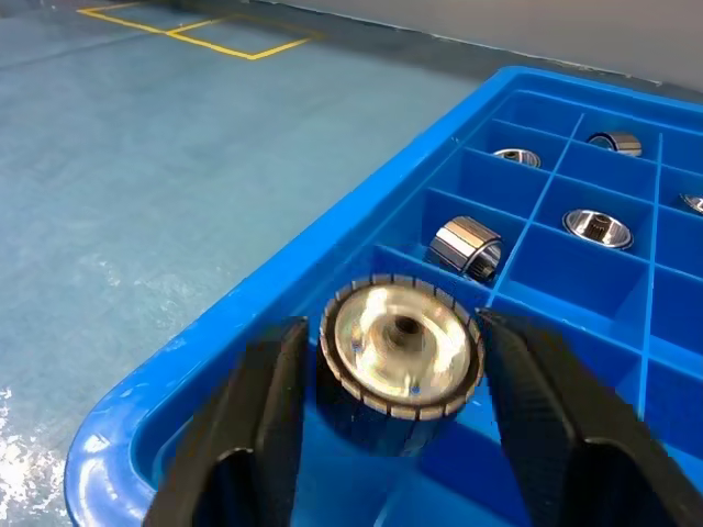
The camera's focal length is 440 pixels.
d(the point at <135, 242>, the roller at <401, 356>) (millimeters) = 187
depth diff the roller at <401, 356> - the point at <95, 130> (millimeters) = -231
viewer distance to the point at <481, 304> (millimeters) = 157
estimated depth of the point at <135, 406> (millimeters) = 94
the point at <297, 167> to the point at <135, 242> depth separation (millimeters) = 72
